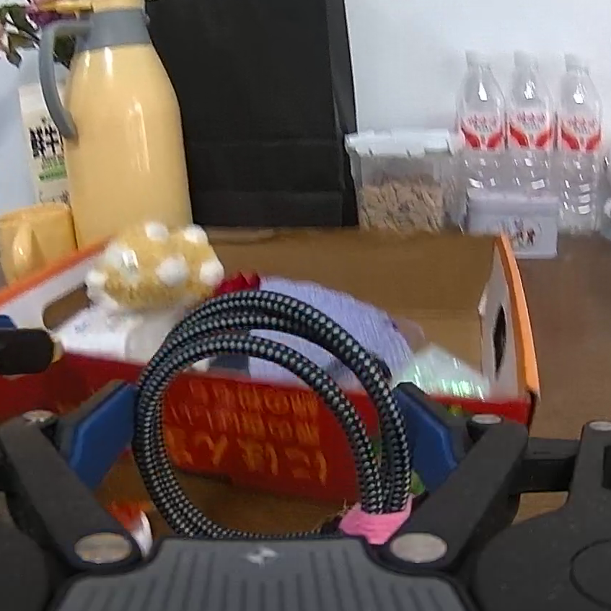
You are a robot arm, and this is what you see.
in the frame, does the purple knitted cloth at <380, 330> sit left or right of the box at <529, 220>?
left

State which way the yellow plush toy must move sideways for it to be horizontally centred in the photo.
right

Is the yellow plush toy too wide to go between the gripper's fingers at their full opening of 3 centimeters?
yep

